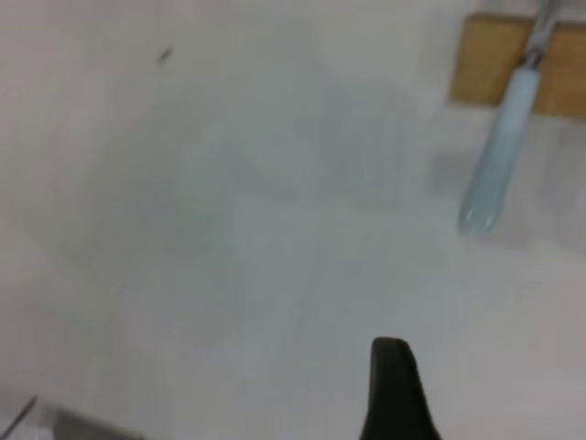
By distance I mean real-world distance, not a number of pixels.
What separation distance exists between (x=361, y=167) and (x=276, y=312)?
95mm

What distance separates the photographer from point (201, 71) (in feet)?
0.919

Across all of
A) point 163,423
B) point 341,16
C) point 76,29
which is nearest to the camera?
point 341,16

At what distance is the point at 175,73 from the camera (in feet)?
0.931

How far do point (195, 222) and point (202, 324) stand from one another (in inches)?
2.46

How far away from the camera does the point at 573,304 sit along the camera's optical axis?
24.8cm

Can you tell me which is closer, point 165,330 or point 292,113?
point 292,113

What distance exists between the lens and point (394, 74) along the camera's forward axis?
0.249 metres

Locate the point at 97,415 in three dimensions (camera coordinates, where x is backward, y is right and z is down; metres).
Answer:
(-0.379, -0.128, 0.129)

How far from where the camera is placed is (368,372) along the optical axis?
0.295 metres

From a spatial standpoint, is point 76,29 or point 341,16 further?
point 76,29

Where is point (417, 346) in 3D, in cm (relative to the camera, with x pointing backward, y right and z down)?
(-28.1, 6.5, 6.1)

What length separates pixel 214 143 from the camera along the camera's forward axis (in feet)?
0.947

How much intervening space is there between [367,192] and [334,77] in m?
0.056

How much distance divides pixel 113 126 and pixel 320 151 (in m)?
0.116

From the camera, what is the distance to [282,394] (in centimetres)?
32.0

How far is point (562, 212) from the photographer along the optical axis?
239 millimetres
